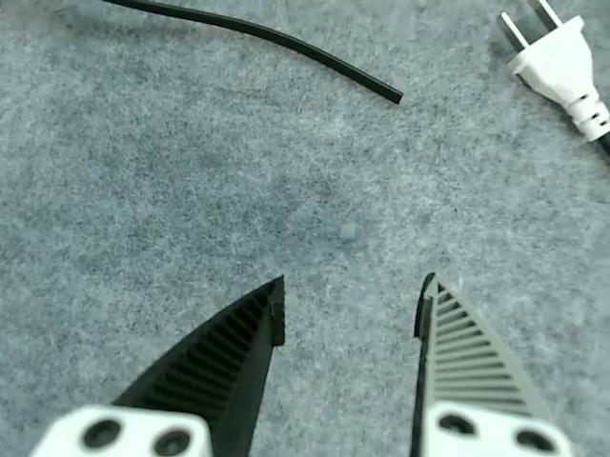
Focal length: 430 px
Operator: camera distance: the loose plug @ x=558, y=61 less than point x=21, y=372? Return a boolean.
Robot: true
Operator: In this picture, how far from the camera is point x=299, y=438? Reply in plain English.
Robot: Estimated at 151mm.
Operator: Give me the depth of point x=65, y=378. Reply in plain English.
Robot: That's 162mm.
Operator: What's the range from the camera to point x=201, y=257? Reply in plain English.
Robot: Its depth is about 160mm.
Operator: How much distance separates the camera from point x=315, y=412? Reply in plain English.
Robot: That's 151mm.
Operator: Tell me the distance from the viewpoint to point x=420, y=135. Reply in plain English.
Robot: That's 154mm.
